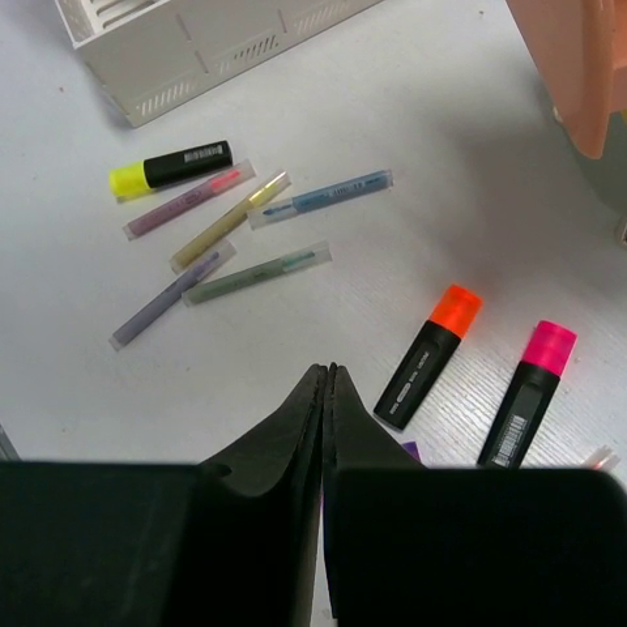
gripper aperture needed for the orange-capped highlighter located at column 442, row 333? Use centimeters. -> about 2.5 cm
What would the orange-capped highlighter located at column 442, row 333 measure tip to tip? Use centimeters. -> about 10.4 cm
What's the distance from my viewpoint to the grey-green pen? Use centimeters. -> about 39.0 cm
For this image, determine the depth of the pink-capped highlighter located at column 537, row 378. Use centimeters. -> about 32.5 cm
